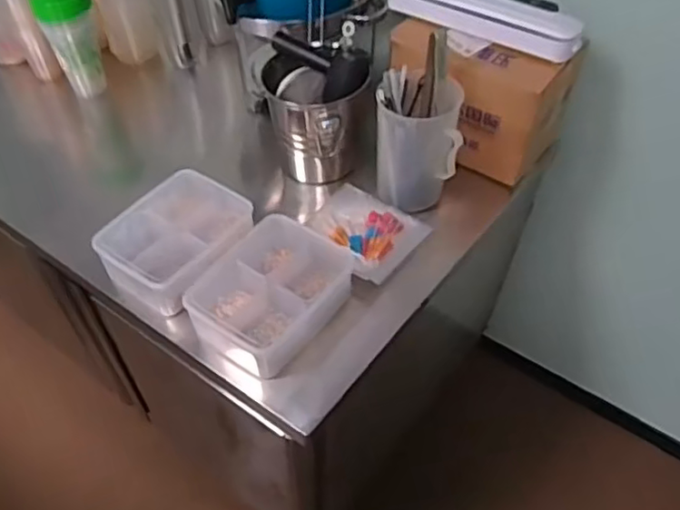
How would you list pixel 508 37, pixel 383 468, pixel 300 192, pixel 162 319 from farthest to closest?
pixel 383 468 → pixel 300 192 → pixel 508 37 → pixel 162 319

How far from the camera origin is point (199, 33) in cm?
144.3

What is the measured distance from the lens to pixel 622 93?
3.668 feet

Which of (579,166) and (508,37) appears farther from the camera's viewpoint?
(579,166)

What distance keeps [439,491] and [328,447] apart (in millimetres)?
274

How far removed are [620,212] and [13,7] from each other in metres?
1.26

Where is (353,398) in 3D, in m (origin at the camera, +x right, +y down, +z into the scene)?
(0.030, 0.334, 1.382)

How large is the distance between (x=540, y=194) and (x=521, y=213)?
60mm

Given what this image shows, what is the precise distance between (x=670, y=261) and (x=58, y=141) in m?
1.35

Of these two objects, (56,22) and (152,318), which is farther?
(56,22)

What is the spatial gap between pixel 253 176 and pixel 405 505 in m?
0.84

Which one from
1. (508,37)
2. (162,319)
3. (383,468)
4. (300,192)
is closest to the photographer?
(162,319)

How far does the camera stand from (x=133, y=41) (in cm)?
140.8

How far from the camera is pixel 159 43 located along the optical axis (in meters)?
1.41

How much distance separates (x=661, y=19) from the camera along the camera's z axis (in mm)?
1017

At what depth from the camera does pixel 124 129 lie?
150.7 centimetres

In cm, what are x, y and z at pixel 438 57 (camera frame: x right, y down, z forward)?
(14.6, -29.5, 100.8)

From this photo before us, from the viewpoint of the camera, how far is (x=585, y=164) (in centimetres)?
123.1

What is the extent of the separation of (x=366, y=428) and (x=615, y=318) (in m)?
0.57

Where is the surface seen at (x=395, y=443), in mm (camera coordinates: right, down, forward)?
(127, 437, 1378)

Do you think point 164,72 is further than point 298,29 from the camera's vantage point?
Yes

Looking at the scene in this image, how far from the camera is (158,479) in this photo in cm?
134.4

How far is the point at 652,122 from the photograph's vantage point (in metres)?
1.08
